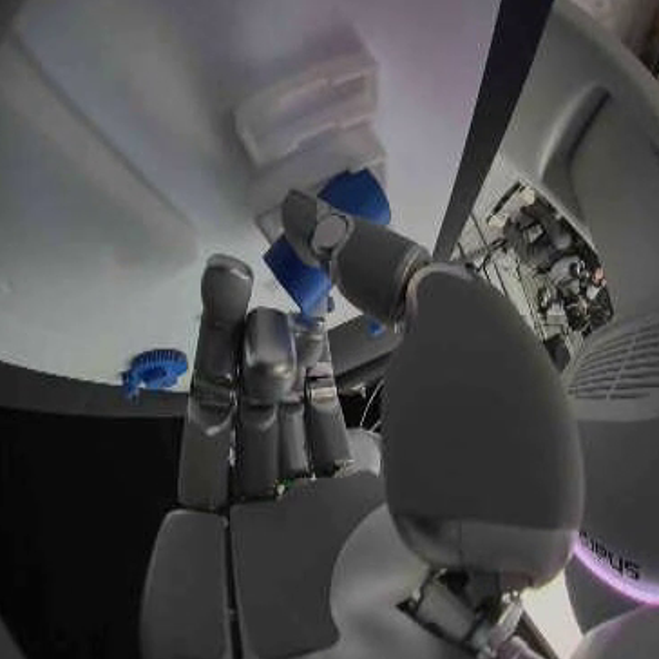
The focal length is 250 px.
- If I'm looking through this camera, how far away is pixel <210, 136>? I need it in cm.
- The camera is 8.1 centimetres from pixel <210, 136>.
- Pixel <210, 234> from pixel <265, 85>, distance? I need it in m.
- roughly 0.072 metres
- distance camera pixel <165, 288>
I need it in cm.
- Approximately 14.3 centimetres.
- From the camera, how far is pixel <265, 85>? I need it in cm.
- Somewhere near 7.2 centimetres.
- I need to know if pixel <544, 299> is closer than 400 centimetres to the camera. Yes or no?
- Yes
